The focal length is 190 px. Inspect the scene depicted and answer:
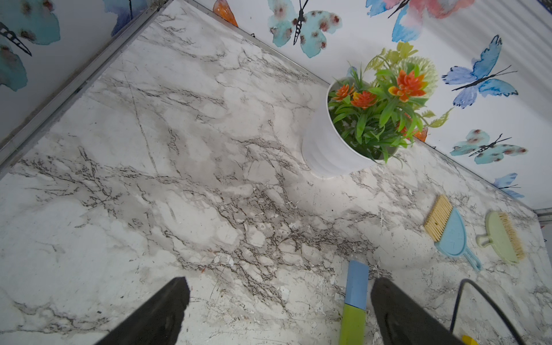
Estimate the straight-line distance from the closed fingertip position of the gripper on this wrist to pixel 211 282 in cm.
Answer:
19.5

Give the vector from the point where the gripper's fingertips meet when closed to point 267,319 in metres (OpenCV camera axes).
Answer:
(-0.015, 0.130, 0.164)

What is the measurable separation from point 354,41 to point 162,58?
0.36 metres

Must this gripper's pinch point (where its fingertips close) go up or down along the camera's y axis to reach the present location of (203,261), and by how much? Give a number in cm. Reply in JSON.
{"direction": "down", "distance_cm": 5.6}

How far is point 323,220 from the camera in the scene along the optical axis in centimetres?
33.3

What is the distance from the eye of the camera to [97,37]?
32.1 cm

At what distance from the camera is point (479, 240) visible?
1.489ft

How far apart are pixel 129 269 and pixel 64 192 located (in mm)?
116

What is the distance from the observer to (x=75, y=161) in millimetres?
242

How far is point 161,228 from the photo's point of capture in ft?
0.82

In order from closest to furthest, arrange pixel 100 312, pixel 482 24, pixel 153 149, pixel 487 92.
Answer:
pixel 100 312, pixel 153 149, pixel 482 24, pixel 487 92

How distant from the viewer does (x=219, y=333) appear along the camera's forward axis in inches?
9.36

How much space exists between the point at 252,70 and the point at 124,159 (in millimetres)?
266

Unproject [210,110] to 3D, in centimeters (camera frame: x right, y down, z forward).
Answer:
(-11.6, -10.3, 32.6)

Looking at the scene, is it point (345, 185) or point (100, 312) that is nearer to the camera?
point (100, 312)

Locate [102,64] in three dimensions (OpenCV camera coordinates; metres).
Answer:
(-0.272, -0.161, 0.298)

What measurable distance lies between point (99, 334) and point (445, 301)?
0.54 m

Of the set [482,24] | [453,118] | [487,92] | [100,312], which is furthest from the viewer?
[453,118]

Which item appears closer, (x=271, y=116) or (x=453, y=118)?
(x=271, y=116)

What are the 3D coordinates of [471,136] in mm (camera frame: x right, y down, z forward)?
(479, -93, 479)

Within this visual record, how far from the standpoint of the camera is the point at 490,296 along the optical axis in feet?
1.34

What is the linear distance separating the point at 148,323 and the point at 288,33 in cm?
48.3

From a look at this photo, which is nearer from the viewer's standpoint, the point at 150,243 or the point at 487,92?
the point at 150,243

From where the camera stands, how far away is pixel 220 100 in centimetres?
33.9

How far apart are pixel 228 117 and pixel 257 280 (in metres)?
0.25

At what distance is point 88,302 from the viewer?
0.683ft

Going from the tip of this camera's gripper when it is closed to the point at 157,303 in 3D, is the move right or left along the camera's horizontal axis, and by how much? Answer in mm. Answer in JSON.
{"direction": "left", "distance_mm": 46}
